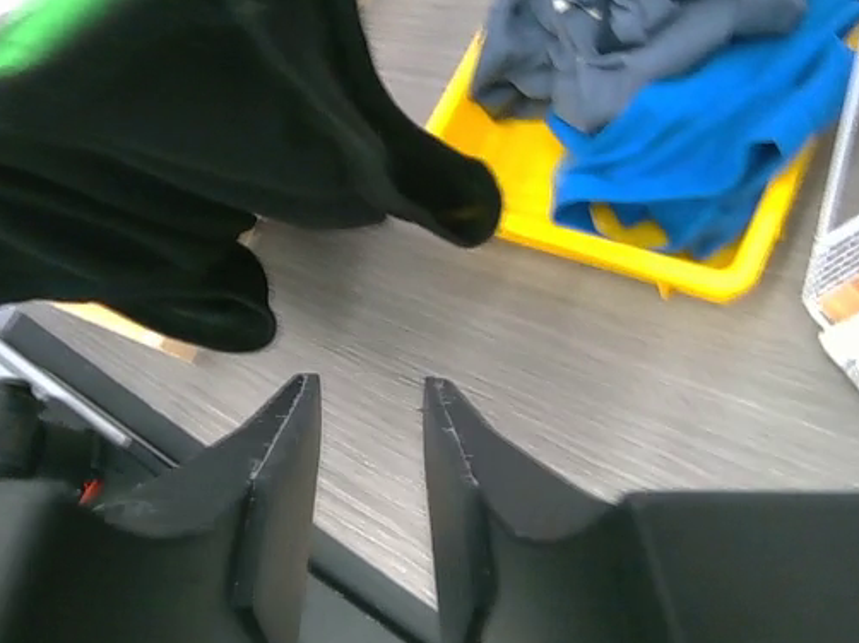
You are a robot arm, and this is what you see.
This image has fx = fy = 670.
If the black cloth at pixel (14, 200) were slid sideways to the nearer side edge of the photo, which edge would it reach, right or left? left
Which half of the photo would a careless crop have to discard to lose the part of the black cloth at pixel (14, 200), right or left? left
